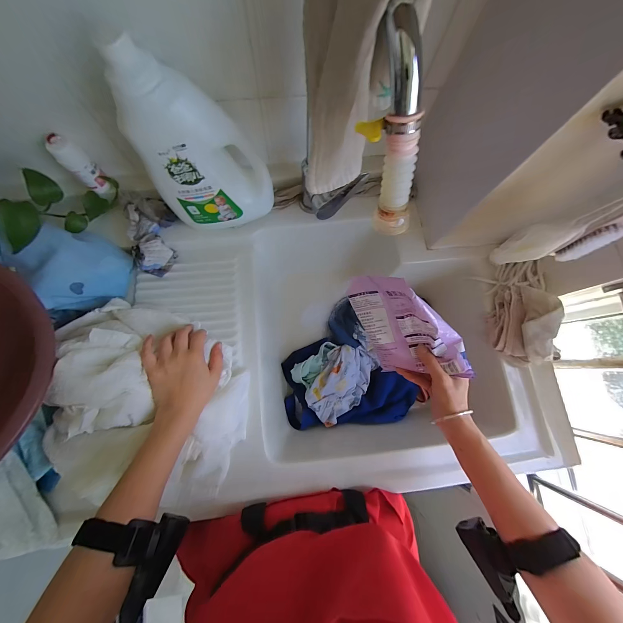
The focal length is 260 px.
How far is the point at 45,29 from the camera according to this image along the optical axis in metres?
0.433

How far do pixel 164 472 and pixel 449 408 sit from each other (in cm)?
37.2

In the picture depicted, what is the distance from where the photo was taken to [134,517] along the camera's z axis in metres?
0.281

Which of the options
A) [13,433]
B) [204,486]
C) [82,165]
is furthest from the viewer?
[82,165]

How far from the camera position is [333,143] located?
0.905ft

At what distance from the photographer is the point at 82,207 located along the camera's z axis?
480 millimetres

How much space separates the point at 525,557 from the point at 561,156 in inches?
19.01

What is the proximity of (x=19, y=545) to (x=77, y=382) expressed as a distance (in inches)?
12.84

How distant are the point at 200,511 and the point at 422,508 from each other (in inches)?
45.46

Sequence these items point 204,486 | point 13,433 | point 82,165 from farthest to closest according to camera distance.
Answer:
point 82,165
point 204,486
point 13,433

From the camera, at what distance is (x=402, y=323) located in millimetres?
401

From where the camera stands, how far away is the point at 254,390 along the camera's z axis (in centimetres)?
45.5

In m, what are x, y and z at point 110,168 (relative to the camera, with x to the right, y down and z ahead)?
(-0.383, -0.273, 0.502)

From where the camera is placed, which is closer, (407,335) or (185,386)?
(185,386)

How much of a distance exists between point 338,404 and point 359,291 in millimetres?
270

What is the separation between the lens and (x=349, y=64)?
0.207m

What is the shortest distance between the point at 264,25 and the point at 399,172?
27.5cm

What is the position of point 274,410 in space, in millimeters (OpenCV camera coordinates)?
(-72, 196, 521)

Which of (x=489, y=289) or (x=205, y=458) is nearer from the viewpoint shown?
(x=205, y=458)

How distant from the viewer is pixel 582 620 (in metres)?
0.244

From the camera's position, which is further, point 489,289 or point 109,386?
point 489,289

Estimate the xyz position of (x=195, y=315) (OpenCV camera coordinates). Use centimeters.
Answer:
(-20.9, 0.8, 47.5)

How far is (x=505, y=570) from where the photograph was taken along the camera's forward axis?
302 millimetres
